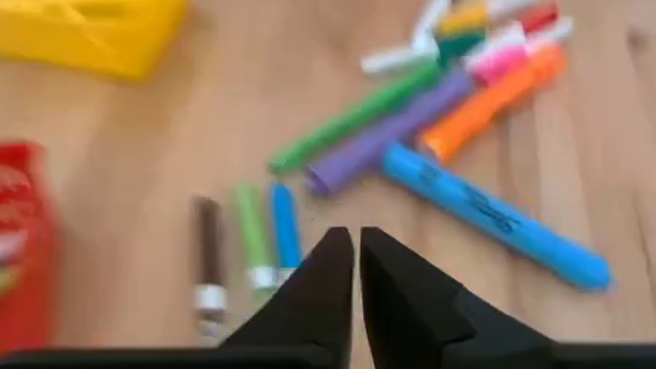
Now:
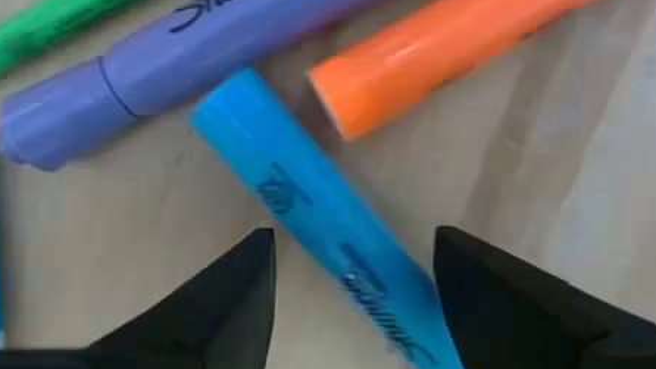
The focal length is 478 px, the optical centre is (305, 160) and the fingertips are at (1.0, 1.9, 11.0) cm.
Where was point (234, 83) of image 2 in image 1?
[395, 147]
